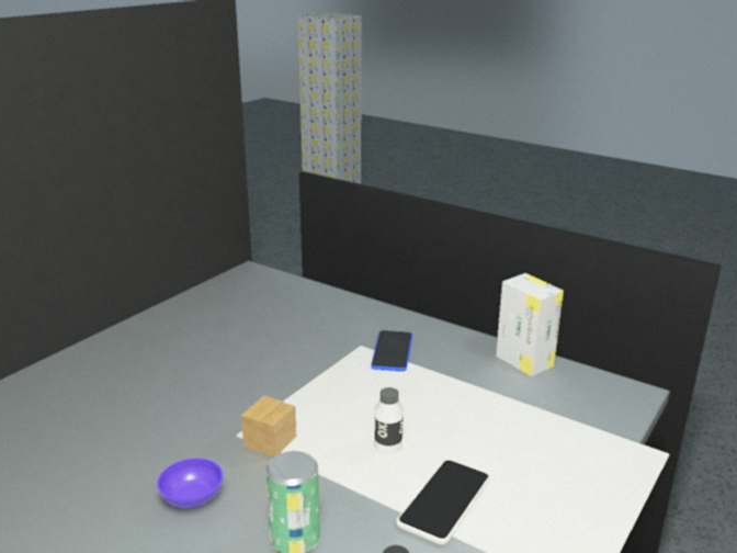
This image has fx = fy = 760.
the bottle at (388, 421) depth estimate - 1.16 m
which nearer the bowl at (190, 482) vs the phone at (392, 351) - the bowl
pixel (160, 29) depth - 1.47 m
